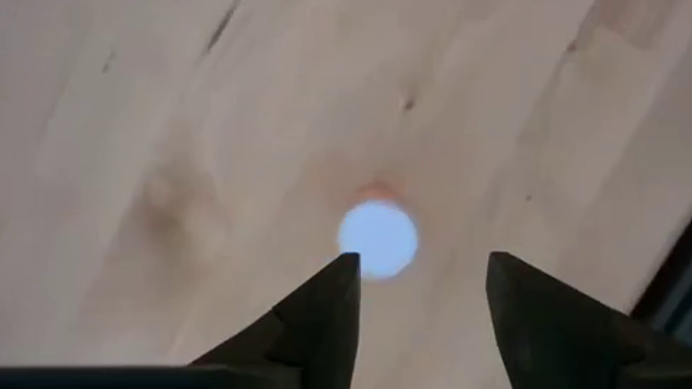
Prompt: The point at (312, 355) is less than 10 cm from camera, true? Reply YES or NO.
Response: YES

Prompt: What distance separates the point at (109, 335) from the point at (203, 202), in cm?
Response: distance from the point at (109, 335) to the point at (203, 202) is roughly 8.0 cm

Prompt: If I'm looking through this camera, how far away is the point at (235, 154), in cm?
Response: The point at (235, 154) lies at roughly 20.7 cm from the camera.

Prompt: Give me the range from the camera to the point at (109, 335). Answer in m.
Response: The camera sees the point at (109, 335) at a depth of 0.224 m.

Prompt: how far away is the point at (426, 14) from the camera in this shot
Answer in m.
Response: The depth of the point at (426, 14) is 0.193 m.

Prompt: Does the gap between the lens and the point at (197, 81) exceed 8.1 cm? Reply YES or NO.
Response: YES

